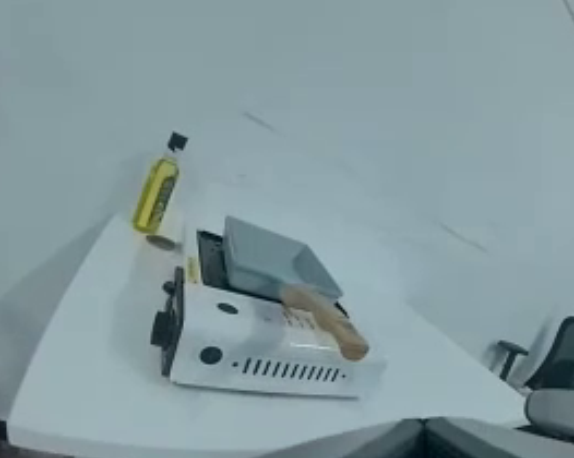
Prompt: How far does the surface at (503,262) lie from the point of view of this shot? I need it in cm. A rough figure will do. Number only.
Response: 116

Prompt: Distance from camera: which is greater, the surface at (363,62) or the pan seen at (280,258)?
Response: surface at (363,62)

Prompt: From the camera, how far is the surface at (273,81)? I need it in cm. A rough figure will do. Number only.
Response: 79

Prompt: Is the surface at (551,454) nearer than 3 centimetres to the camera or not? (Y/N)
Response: N

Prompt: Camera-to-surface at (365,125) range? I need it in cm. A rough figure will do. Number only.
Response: 87

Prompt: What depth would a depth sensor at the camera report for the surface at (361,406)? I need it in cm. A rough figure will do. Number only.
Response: 40

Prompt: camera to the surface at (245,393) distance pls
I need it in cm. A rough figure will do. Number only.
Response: 36

